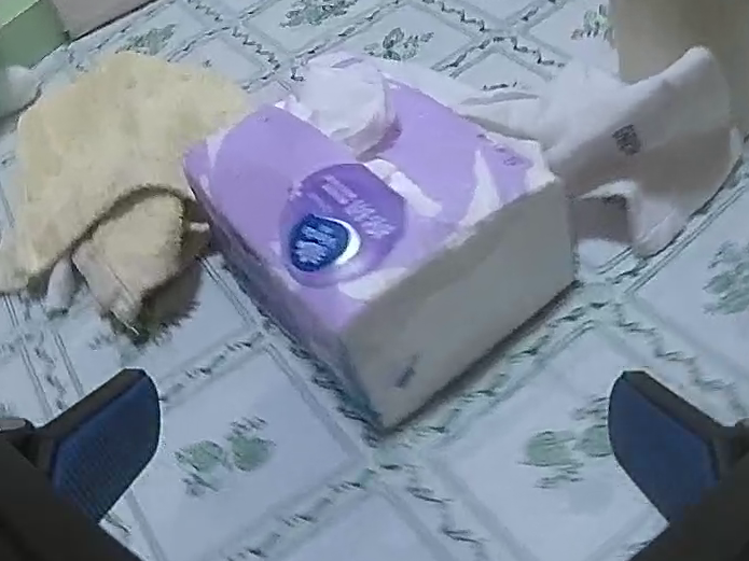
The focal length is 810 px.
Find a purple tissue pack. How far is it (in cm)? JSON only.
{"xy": [380, 220], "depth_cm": 26.2}
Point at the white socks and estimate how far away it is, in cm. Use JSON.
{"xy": [634, 151], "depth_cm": 30.2}
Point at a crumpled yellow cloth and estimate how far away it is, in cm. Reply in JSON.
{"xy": [107, 171], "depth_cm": 37.5}
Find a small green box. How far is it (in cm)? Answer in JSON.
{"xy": [21, 26], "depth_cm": 57.0}
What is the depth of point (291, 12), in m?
0.531
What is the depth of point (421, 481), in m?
0.262
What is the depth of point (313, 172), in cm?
28.1
